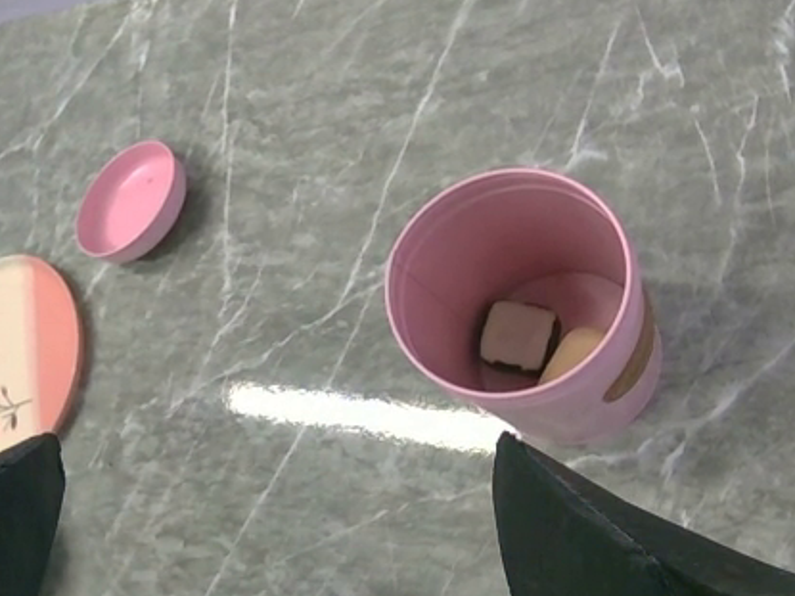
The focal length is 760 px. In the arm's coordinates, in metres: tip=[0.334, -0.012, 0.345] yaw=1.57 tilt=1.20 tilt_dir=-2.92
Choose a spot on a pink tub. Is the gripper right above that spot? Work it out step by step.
Pink tub: at (516, 296)
Where the gripper would land: (585, 526)
Error right in the image ≈ -0.024 m
Error up in the image ≈ 0.138 m
Image right, in the arm's axes = (cos(yaw), sin(yaw)) = (cos(1.57), sin(1.57)) = (0.001, 1.000)
Image up, in the arm's axes = (-sin(yaw), cos(yaw)) = (-1.000, 0.001)
Move = error right × image right + error up × image up = -0.024 × (0.001, 1.000) + 0.138 × (-1.000, 0.001) = (-0.138, -0.024) m
New position = tip + move = (0.334, -0.012) + (-0.138, -0.024) = (0.196, -0.036) m
Length of the move = √((-0.138)² + (-0.024)²) = 0.140 m
Lined up (within 0.02 m)? 0.140 ≥ 0.02, so no
